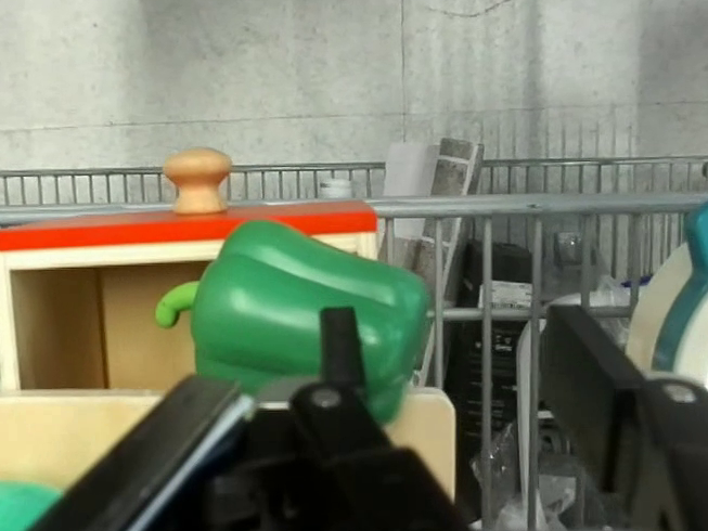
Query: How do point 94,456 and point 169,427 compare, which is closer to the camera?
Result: point 169,427
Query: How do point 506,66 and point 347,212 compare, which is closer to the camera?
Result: point 347,212
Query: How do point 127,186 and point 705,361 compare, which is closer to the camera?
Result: point 705,361
